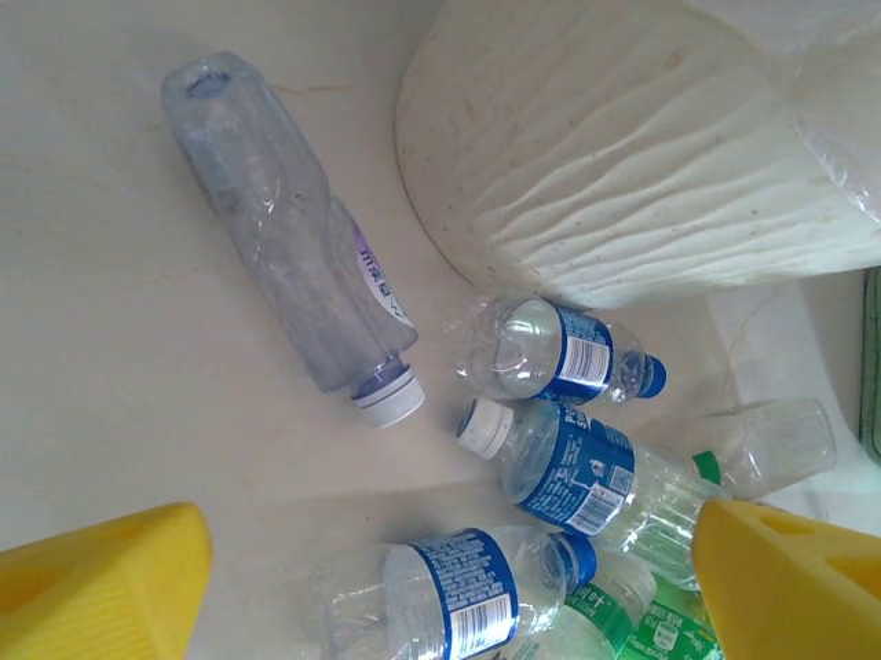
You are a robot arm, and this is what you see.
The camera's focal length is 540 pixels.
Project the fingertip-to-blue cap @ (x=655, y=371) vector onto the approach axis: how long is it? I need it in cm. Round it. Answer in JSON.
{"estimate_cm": 24}
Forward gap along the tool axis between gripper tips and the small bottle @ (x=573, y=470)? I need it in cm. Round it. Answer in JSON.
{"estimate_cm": 15}
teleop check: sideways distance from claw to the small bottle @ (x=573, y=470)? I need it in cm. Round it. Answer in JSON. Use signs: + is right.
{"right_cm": 6}
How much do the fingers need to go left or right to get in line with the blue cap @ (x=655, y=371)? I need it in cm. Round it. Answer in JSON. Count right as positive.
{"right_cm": 14}
